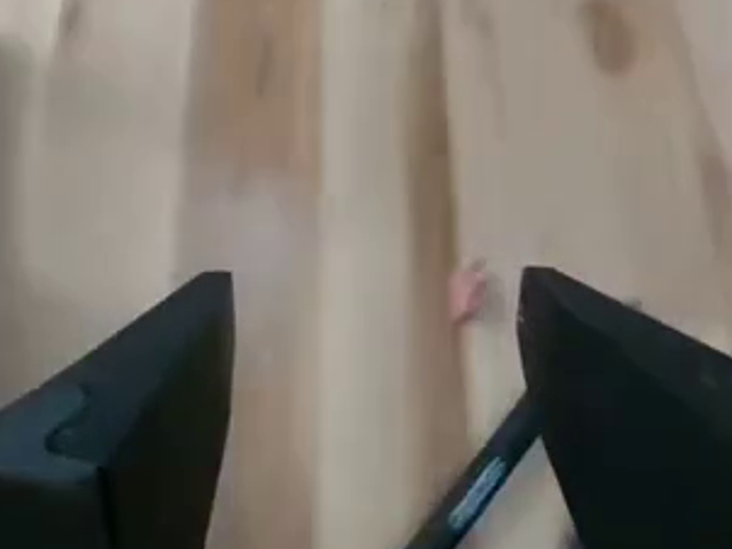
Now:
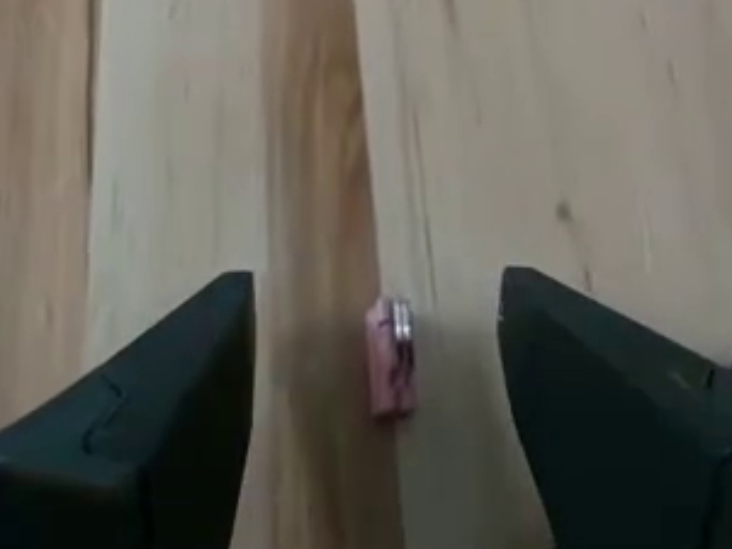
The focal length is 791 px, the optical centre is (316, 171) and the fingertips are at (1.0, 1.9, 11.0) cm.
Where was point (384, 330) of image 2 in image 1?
[469, 274]
